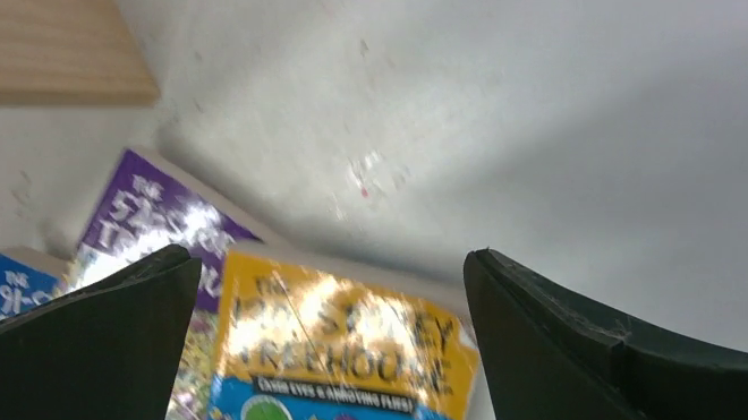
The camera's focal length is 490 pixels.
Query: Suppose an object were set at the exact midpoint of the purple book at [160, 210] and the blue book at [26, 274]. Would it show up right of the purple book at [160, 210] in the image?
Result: no
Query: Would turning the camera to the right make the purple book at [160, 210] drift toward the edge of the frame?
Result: yes
